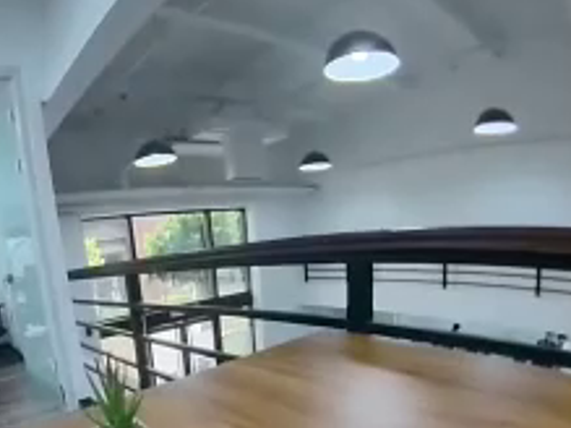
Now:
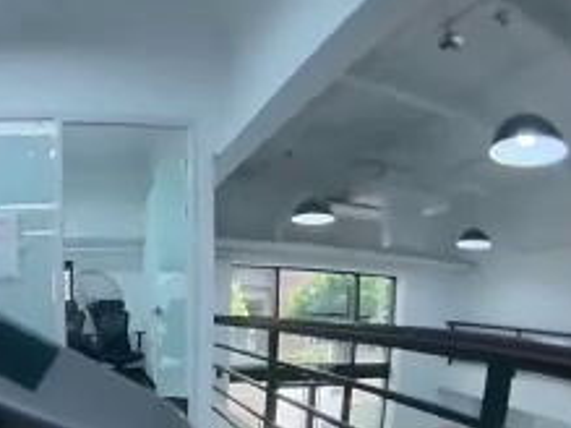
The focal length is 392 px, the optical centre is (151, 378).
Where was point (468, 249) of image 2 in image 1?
[310, 172]
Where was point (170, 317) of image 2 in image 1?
[26, 283]
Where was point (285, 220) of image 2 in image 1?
[128, 166]
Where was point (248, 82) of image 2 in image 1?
[69, 21]
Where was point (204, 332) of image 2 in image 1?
[60, 291]
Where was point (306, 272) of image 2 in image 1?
[157, 216]
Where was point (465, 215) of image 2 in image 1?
[305, 140]
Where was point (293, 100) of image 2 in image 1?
[116, 33]
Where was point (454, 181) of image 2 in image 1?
[292, 108]
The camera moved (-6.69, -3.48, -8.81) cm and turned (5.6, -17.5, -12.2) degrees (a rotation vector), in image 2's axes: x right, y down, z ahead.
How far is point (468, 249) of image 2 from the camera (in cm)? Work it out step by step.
In image 1: (310, 172)
Lens distortion: too large to triangulate
Depth by eye ≈ 475.6 cm
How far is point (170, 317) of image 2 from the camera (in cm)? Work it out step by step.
In image 1: (26, 283)
Lens distortion: small
Corrected for the turn = (26, 283) rotated by (-5.6, 17.5, 12.2) degrees = (167, 315)
Parallax in x = 167 - 170 = -3 px, too small to triangulate
Depth by eye ≈ 323.4 cm
